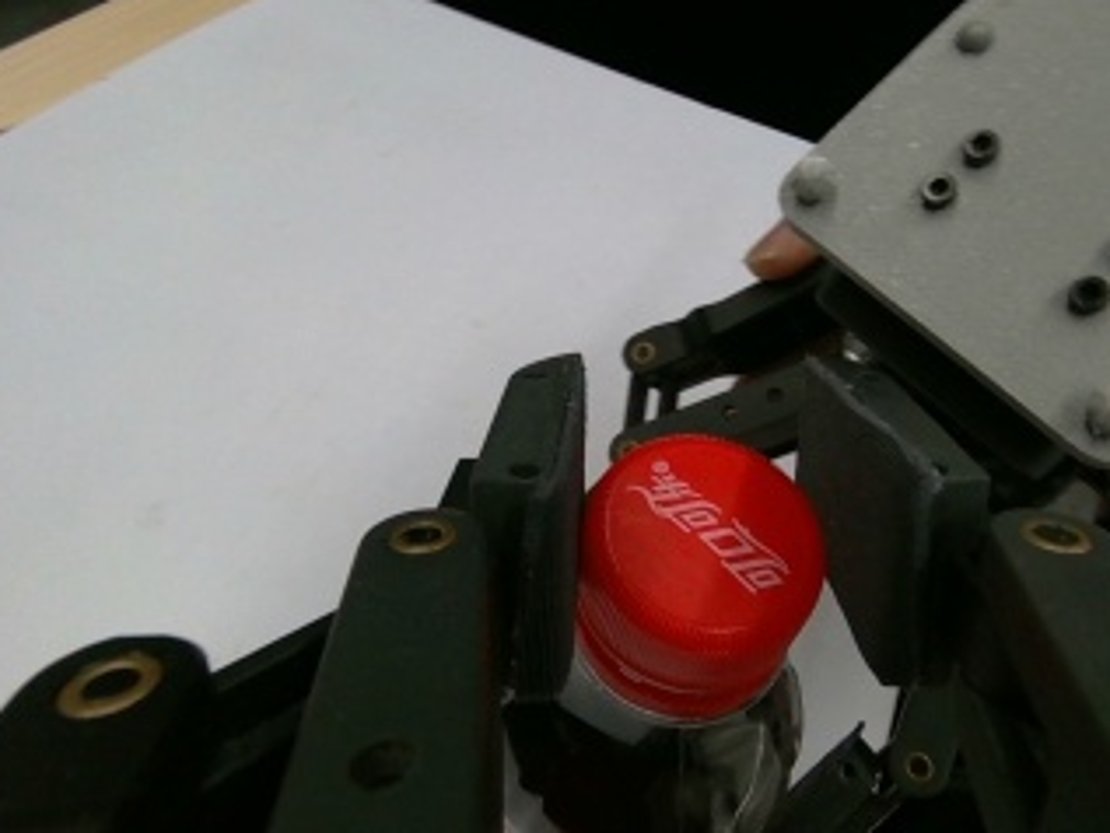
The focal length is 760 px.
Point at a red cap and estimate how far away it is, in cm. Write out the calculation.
Pixel: (705, 558)
Opposite edges: (692, 720), (709, 440)
Apparent span = sqrt((709 - 692)^2 + (720 - 440)^2) = 281 px
Physical span: about 3.5 cm
Depth = focal length * physical span / apparent span = 760 * 3.5 / 281 = 9.5 cm
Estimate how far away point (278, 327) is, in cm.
34.0
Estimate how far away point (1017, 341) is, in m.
0.104
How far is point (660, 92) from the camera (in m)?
0.498
